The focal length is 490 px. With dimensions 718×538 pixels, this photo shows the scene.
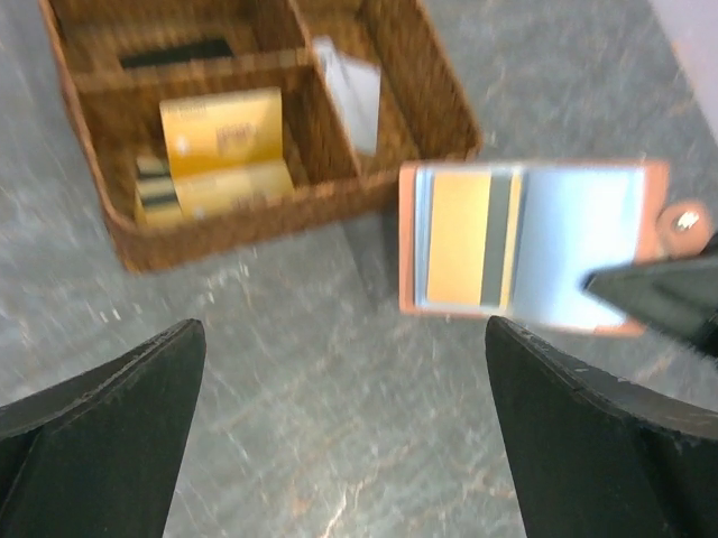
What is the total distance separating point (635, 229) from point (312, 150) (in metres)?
0.221

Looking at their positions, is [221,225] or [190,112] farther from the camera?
[190,112]

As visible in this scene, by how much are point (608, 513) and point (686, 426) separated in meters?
0.021

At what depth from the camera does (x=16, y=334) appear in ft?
0.935

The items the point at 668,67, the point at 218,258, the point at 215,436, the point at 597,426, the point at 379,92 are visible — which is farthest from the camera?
the point at 668,67

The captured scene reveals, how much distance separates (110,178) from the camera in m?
0.326

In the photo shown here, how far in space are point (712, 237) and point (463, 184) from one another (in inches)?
5.80

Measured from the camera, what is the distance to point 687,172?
570 mm

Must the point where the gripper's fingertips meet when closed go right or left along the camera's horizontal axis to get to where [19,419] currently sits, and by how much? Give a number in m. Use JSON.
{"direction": "left", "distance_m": 0.050}

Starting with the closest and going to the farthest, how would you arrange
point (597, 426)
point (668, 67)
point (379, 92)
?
point (597, 426) < point (379, 92) < point (668, 67)

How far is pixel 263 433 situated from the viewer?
0.322m

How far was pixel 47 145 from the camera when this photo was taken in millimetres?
320

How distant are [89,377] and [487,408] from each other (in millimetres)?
343

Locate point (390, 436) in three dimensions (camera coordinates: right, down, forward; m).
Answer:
(0.023, 0.122, 0.354)

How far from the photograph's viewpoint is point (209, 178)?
349 millimetres

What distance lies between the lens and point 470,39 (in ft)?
1.625

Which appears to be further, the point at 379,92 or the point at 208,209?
the point at 379,92

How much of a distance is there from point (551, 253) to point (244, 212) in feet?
0.612

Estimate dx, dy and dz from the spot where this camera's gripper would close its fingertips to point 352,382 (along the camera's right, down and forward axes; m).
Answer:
(0.000, 0.064, 0.205)

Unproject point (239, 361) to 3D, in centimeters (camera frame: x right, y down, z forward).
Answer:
(-8.2, 6.3, 32.9)

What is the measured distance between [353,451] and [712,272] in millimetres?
246

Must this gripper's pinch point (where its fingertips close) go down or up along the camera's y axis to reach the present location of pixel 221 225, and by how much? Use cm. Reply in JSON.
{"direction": "up", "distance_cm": 4.5}

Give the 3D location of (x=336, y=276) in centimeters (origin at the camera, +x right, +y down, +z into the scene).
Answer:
(-1.8, 0.6, 37.1)

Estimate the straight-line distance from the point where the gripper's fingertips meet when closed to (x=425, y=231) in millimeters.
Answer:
187

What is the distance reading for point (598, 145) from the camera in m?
0.524

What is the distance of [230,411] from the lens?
0.318m

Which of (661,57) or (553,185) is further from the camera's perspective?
(661,57)
